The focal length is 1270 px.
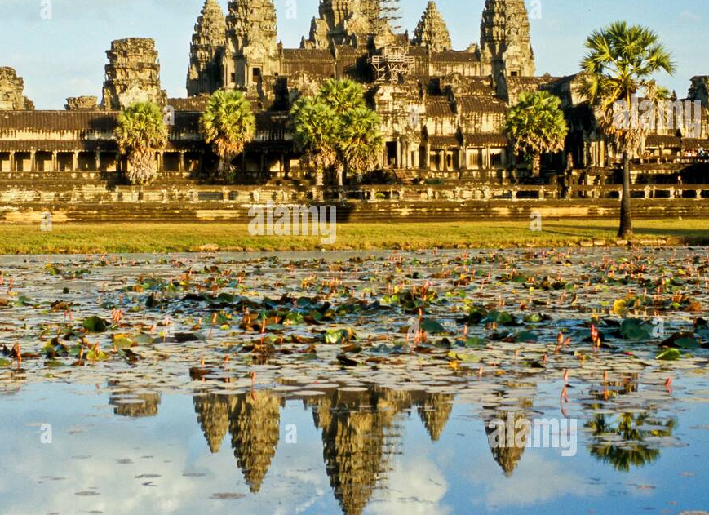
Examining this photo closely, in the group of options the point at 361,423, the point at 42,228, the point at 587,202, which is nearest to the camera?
the point at 361,423

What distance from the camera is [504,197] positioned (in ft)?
235

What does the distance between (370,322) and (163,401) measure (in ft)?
21.0

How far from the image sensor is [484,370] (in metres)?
13.0

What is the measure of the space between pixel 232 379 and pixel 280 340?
2778 millimetres

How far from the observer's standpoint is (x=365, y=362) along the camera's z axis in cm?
1353

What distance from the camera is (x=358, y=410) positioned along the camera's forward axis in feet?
35.6

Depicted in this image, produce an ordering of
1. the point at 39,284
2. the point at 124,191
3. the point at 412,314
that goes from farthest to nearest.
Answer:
the point at 124,191 → the point at 39,284 → the point at 412,314

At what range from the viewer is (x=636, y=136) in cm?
4733

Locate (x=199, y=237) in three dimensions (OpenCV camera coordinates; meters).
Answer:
(-5.18, -0.66, 42.27)

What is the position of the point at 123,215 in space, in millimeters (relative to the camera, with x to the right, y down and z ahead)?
(-10041, -1847, 54827)

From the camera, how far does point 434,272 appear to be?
28.0 metres

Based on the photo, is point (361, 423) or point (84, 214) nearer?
point (361, 423)

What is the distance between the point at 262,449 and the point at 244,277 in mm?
16871

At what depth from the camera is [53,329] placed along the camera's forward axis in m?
16.4

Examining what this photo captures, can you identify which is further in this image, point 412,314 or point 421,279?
point 421,279

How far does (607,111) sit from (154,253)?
57.4 ft

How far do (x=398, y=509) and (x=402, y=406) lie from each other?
324cm

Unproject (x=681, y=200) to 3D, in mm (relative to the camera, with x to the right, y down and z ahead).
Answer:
(15290, -2671, 60237)

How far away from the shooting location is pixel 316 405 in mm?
11073

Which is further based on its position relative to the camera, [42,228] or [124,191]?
[124,191]

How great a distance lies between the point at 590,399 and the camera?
11.3 metres

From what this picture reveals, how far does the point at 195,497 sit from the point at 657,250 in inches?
1277
